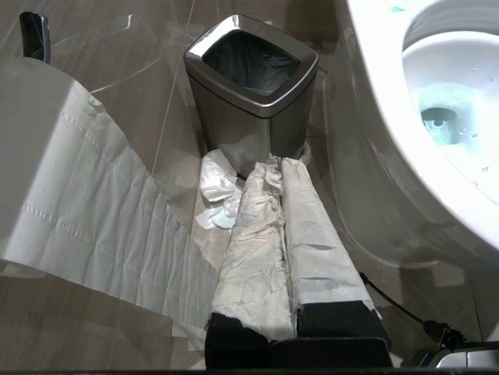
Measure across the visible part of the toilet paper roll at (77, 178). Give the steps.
Physical size ≈ 10.1 cm
Endpoints: (54, 274), (97, 100)
Apparent size = √((97 − 54)² + (274 − 100)²) = 179 px
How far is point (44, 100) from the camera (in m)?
0.171
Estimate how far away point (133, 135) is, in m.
0.474
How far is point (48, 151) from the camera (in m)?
0.167
